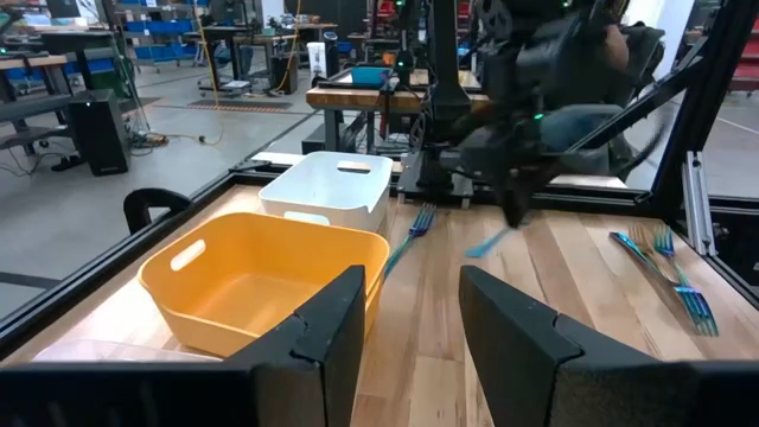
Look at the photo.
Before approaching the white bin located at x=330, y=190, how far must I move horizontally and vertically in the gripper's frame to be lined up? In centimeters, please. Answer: Aligning the claw with the white bin located at x=330, y=190 in gripper coordinates takes 8.2 cm to the left and 9.1 cm down.
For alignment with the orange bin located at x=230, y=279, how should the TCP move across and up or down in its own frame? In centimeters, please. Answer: It's 18.4 cm to the left and 16.2 cm down.
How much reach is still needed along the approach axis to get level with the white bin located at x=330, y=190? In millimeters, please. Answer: 412 mm more.
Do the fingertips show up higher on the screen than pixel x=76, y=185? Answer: No.
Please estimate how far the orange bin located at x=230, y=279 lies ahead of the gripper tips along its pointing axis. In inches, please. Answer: It's 11.4 in.
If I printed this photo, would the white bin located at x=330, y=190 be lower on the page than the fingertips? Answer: No.
